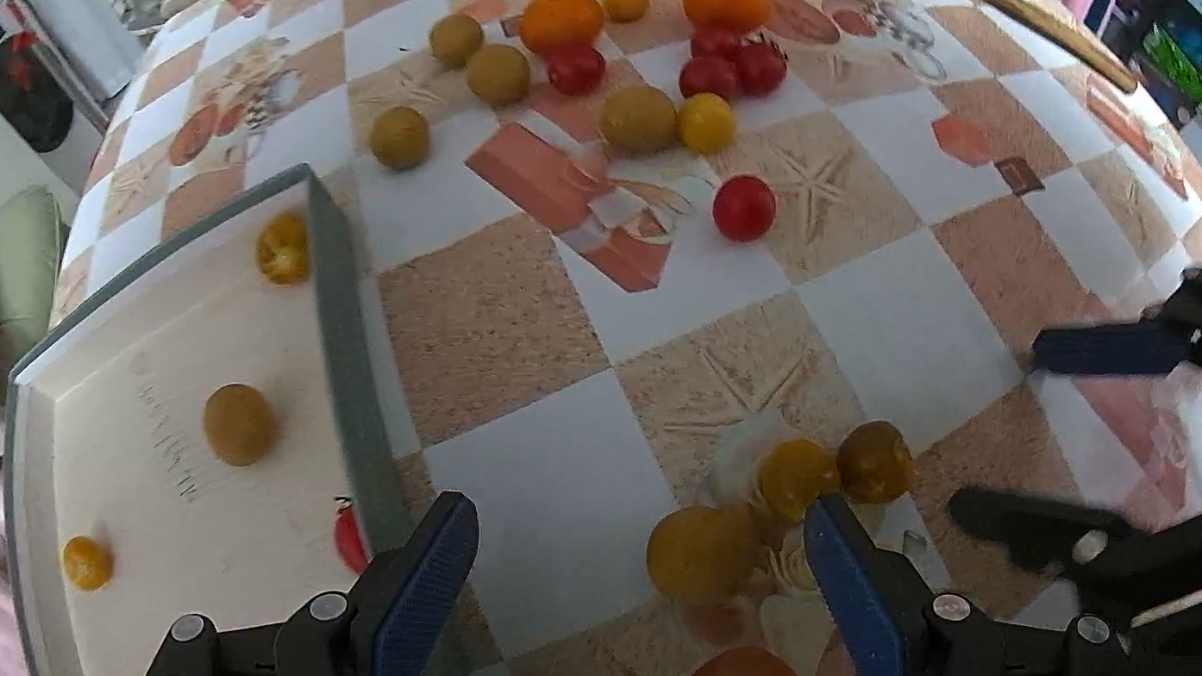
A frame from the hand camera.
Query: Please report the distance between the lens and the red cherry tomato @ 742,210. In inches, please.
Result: 6.3 inches
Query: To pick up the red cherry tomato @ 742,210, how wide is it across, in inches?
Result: 0.8 inches
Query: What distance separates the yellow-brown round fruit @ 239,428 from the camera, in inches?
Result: 5.0 inches
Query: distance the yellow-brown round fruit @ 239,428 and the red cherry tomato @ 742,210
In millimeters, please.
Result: 171 millimeters
